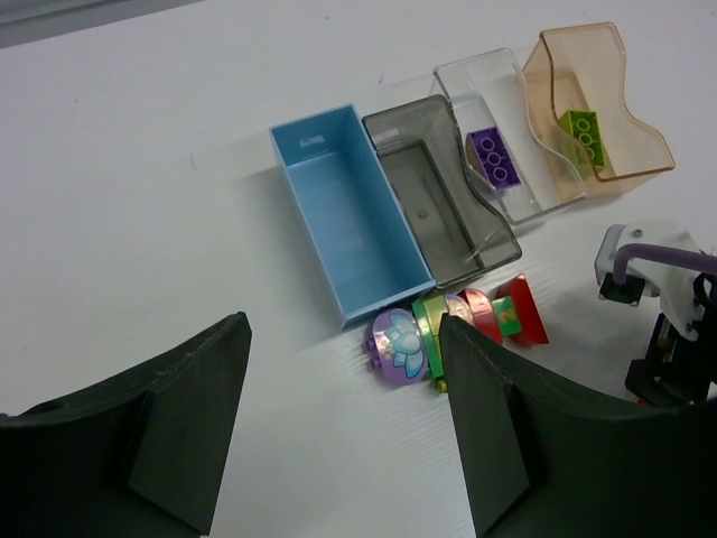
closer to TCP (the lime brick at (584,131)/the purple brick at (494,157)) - the purple brick
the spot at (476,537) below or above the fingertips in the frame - below
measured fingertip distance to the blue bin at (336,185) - 0.29m
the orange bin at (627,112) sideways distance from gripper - right: 0.27m
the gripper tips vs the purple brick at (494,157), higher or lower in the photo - lower
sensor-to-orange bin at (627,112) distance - 0.43m
